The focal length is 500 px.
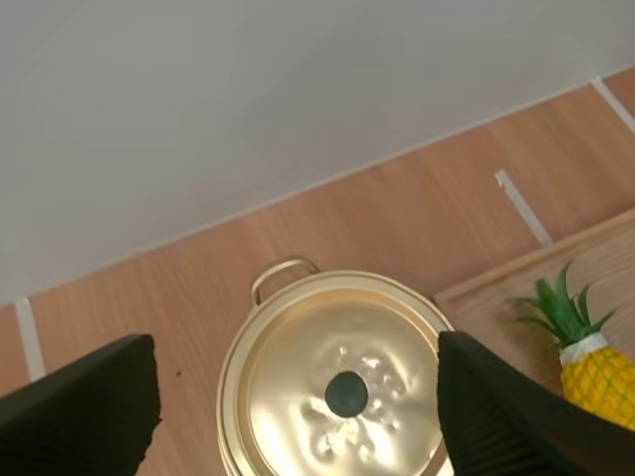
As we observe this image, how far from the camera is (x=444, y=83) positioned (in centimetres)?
41.1

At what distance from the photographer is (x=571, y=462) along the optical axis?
5.8 cm

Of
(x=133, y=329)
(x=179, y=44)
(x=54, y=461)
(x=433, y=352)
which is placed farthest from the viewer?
(x=133, y=329)

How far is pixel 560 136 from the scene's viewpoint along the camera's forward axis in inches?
19.53

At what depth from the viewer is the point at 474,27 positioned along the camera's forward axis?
0.36 m

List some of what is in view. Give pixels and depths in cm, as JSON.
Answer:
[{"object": "pineapple", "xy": [607, 385], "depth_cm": 33.5}, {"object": "pot", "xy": [334, 422], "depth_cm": 32.1}]

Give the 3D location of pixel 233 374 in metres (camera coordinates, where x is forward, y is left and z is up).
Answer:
(0.339, 0.056, -0.091)

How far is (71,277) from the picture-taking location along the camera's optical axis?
44.8 centimetres

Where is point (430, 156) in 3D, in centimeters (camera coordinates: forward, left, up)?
(49.1, -11.3, 8.2)

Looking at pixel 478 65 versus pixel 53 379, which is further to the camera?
pixel 478 65

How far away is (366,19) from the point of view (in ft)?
1.01

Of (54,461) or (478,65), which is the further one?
(478,65)

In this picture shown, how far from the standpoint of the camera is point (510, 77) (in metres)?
0.44

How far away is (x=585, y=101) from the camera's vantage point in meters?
0.51

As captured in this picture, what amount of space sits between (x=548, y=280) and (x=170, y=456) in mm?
341

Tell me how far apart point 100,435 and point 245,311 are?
340 mm

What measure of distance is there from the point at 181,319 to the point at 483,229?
0.28m

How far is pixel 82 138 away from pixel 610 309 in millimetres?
425
